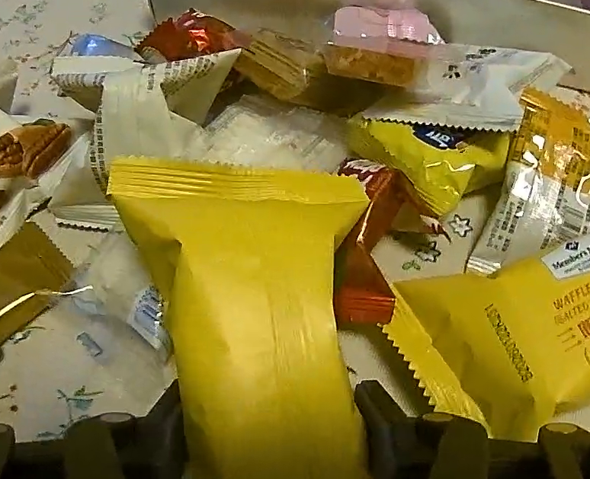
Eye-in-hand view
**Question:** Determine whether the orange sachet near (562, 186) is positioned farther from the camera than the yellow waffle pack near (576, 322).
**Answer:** yes

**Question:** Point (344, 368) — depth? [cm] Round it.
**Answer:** 12

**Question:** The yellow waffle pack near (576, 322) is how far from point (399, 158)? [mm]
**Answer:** 87

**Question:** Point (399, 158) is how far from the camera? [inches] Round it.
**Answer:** 8

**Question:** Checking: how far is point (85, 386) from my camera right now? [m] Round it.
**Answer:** 0.18

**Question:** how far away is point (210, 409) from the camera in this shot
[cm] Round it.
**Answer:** 11

